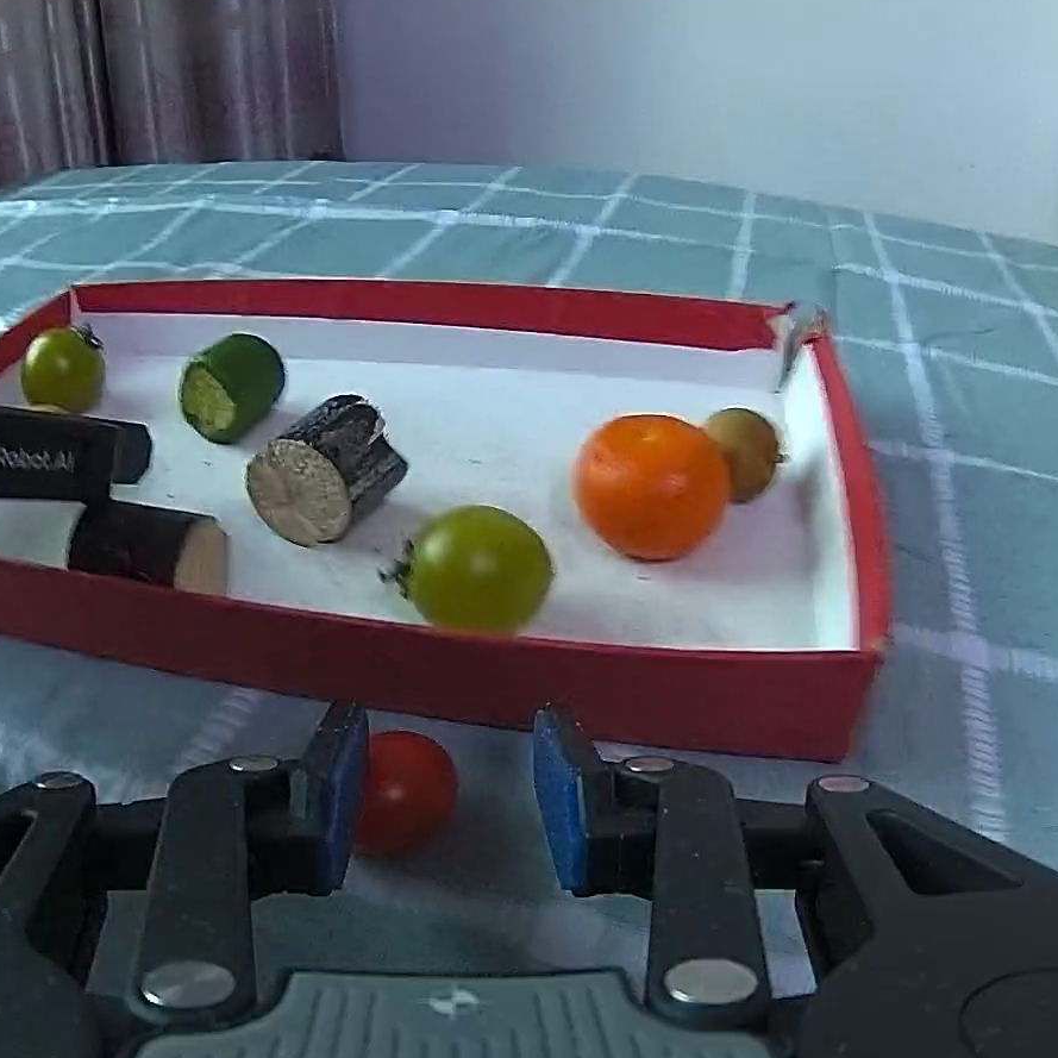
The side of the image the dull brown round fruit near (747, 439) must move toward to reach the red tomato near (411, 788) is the left.
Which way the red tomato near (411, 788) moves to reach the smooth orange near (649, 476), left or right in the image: right.
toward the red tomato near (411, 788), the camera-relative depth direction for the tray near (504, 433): closer
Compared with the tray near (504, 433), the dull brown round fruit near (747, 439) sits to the right in the photo.
